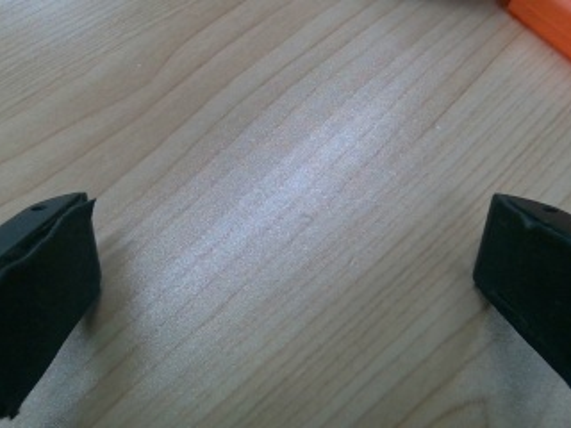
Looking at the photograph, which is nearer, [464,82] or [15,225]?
[15,225]

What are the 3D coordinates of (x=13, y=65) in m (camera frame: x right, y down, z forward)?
(-0.086, -0.047, 0.115)

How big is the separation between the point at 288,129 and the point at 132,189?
0.047 metres

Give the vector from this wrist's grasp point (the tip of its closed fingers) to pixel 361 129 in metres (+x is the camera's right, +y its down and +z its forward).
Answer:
(0.019, -0.031, 0.002)

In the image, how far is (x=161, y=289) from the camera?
0.302 ft

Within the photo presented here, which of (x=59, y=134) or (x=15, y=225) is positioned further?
(x=59, y=134)

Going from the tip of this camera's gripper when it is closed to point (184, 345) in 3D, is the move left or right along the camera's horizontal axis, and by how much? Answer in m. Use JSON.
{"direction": "left", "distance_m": 0.027}

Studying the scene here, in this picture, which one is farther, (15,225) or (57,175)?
(57,175)

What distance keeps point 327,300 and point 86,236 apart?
0.056 meters

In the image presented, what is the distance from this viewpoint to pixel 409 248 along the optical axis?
0.101 metres

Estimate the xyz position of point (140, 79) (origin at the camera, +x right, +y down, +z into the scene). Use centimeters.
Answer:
(-4.5, -4.2, 11.6)

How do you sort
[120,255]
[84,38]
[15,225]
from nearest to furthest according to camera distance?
[15,225], [120,255], [84,38]

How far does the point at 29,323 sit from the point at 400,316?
7.8 centimetres

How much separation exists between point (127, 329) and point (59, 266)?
0.087 feet

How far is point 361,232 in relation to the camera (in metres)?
0.102

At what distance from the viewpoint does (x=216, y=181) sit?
105 mm

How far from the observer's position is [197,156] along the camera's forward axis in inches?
4.21

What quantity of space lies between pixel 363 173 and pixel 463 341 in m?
0.048

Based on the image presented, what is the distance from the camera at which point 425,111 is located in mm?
119

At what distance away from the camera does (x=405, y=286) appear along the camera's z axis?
97 millimetres

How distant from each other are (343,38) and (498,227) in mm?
81

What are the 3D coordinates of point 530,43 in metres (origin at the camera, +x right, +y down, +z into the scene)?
(0.081, -0.057, 0.133)

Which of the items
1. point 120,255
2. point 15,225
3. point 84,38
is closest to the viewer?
point 15,225

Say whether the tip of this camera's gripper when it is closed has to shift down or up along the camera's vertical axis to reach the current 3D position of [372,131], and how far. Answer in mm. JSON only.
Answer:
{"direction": "up", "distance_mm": 31}

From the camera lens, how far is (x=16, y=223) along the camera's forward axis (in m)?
0.066

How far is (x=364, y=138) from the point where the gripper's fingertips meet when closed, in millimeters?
34

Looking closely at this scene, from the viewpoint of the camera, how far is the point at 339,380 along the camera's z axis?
88 mm
